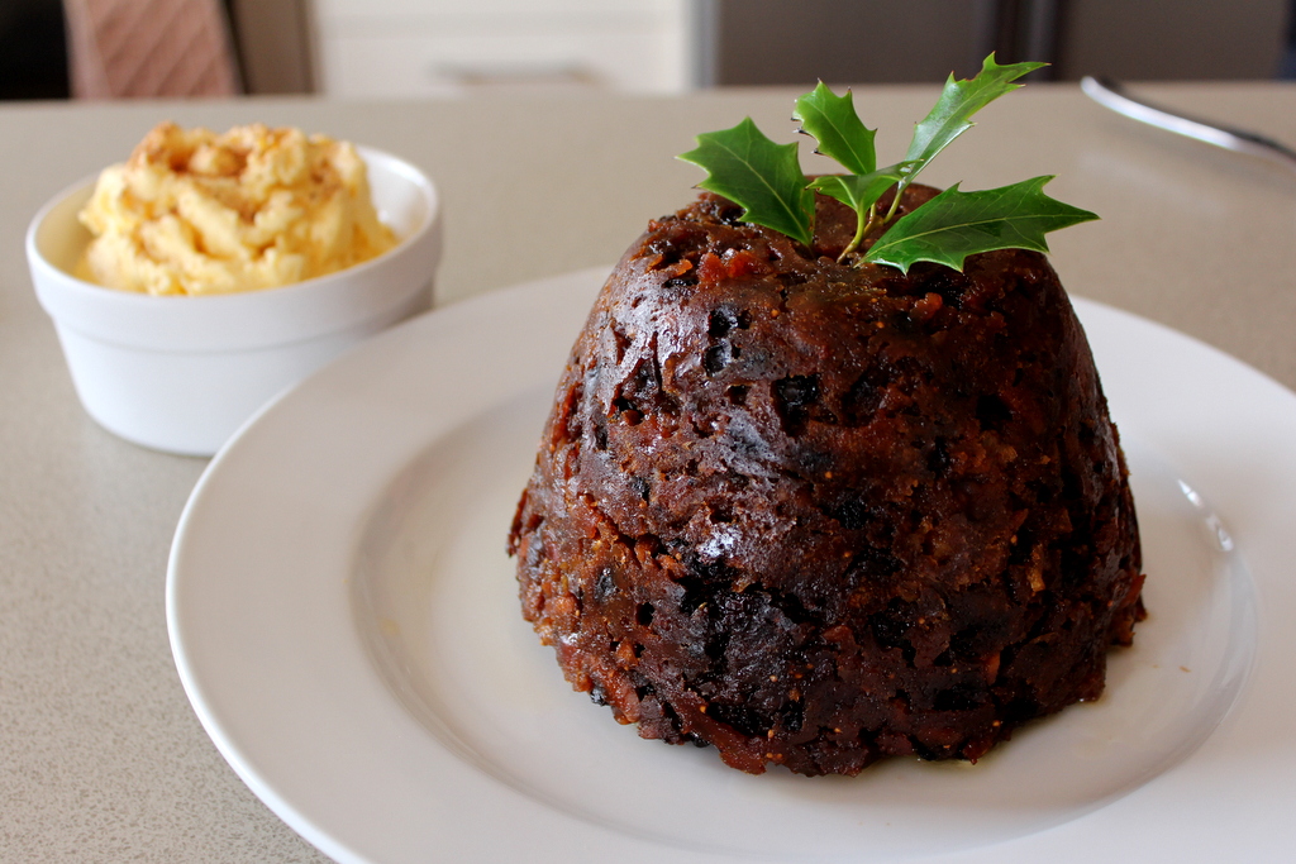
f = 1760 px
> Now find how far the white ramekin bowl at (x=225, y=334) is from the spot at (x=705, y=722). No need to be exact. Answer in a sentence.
They're about 184 mm apart.
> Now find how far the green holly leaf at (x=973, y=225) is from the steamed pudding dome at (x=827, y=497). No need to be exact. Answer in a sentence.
They're about 70 mm apart.
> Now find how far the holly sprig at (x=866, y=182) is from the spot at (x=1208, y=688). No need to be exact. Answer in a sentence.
They're about 137 mm apart.
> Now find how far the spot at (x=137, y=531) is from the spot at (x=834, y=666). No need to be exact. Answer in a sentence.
They're about 204 mm apart.
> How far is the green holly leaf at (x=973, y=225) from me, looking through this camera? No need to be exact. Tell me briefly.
385 mm.
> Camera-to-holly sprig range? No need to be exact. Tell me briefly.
386 mm, roughly.
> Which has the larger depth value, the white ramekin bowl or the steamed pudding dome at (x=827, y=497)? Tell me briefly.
Probably the white ramekin bowl.
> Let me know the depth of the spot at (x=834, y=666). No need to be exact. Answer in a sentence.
The depth is 379 mm.
